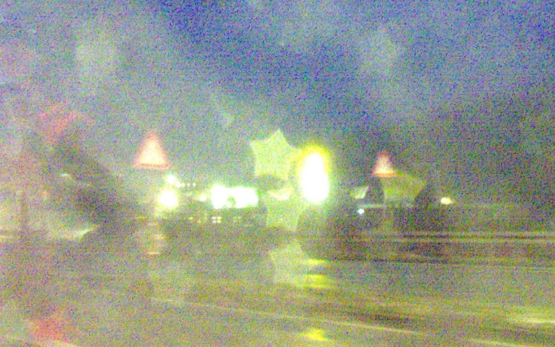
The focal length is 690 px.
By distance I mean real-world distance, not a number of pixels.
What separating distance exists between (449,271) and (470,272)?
900mm

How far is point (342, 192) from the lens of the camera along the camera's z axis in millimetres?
63847

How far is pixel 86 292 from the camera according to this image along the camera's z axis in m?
12.6

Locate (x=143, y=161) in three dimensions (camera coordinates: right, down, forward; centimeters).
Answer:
(-254, -22, 1345)

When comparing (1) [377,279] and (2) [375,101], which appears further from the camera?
(2) [375,101]

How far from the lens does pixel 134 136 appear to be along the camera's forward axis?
13418 mm

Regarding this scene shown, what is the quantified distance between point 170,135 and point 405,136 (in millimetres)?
8019

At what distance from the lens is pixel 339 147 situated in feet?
65.0

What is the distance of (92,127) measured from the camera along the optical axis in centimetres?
1327

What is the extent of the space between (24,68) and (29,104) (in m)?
52.8

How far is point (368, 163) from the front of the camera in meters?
19.7

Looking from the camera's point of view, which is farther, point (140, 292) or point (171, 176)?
point (171, 176)

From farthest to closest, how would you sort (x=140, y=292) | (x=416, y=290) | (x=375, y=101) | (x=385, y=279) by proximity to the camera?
(x=375, y=101) → (x=385, y=279) → (x=140, y=292) → (x=416, y=290)

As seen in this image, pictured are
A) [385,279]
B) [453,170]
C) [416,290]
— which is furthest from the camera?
[453,170]

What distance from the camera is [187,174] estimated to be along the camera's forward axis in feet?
45.4

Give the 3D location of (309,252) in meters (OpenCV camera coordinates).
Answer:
(1.05, 2.42, 21.63)

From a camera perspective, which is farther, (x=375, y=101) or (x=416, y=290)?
(x=375, y=101)

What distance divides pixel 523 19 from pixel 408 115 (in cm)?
1817

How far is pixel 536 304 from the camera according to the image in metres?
9.27

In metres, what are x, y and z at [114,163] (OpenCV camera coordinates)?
(-3.08, -0.18, 13.40)

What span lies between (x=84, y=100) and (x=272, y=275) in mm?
5190

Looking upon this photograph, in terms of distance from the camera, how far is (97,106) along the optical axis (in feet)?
44.1

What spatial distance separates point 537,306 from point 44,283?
10384 millimetres
